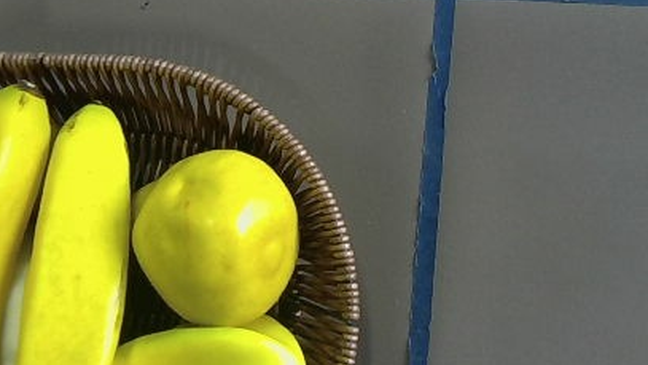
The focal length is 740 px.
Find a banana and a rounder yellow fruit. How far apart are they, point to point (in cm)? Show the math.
Banana: pixel (75, 286), depth ≈ 29.4 cm
Rounder yellow fruit: pixel (217, 236), depth ≈ 29.4 cm
Offset across the image ≈ 6.0 cm
Depth offset = 29.4 − 29.4 = 0.0 cm
Distance = √(offset across the image² + depth offset²) = √(6.0² + 0.0²) = 6.0 cm
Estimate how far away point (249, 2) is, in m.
0.383
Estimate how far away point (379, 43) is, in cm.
37.3
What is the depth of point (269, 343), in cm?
31.3
